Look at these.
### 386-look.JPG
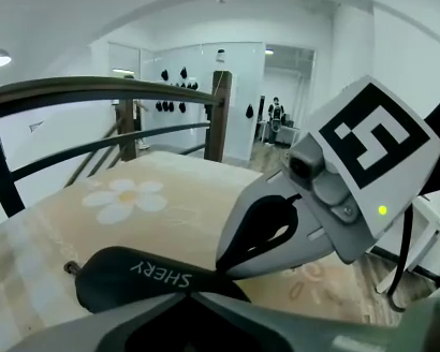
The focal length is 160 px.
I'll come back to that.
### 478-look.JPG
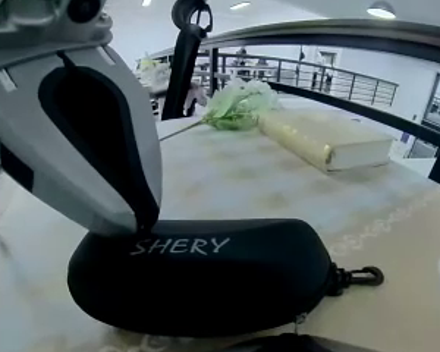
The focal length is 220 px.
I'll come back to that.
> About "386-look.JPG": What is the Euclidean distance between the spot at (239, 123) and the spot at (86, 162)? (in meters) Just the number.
2.83
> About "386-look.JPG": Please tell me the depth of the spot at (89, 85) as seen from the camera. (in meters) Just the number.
0.39
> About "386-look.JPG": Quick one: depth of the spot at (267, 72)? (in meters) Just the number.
4.32
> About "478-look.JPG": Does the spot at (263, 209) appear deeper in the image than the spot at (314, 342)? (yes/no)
Yes
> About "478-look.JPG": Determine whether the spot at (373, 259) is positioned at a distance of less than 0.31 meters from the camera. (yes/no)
Yes
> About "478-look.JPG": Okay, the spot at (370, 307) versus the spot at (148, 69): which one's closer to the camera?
spot at (370, 307)
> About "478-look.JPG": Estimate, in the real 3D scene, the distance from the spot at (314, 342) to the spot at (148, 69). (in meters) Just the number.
1.77
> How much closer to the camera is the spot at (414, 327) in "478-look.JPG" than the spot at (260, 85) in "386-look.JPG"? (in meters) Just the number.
3.00
